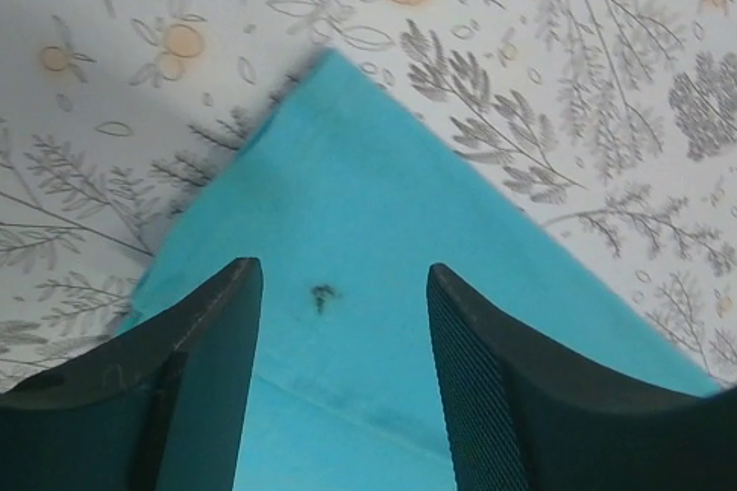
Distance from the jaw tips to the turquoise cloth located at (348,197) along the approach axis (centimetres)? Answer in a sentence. Along where the gripper points, the separation between its tips and the turquoise cloth located at (348,197) is 7.3 cm.
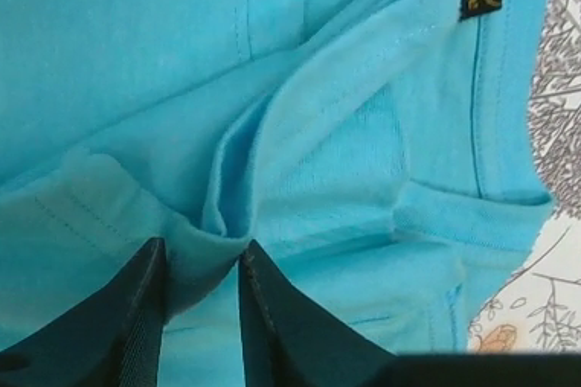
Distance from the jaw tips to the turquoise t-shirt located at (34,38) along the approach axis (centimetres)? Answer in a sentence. Along where the gripper points, the separation between its tips and the turquoise t-shirt located at (34,38) is 3.9 cm.
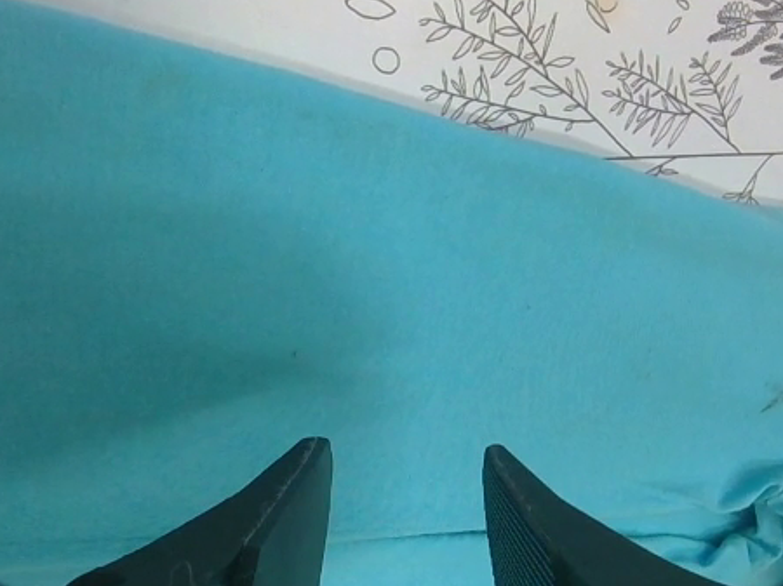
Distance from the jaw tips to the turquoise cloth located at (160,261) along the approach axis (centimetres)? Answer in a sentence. Along where the gripper points, the separation between its tips and the turquoise cloth located at (160,261) is 3.2 cm.
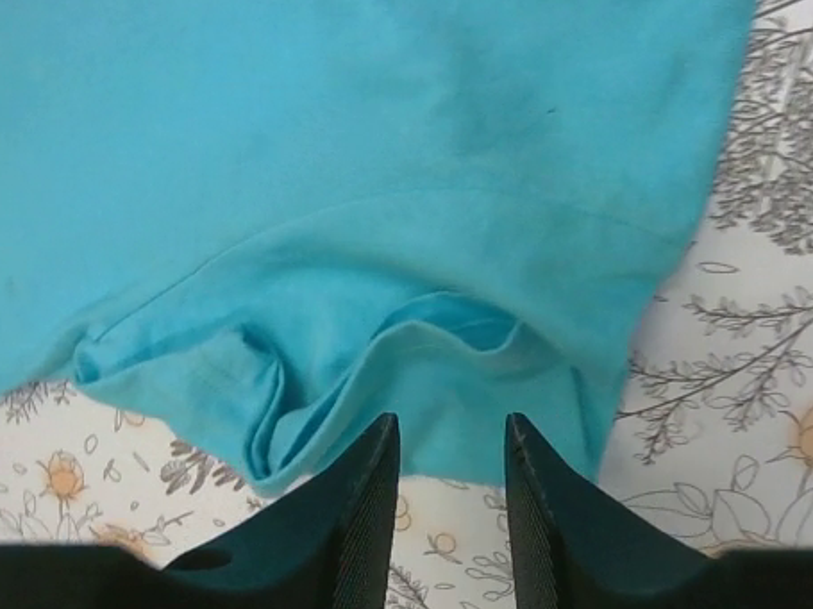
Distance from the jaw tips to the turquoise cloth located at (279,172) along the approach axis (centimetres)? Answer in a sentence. Along where the gripper points, the separation between its tips and the turquoise cloth located at (279,172) is 8.8 cm.
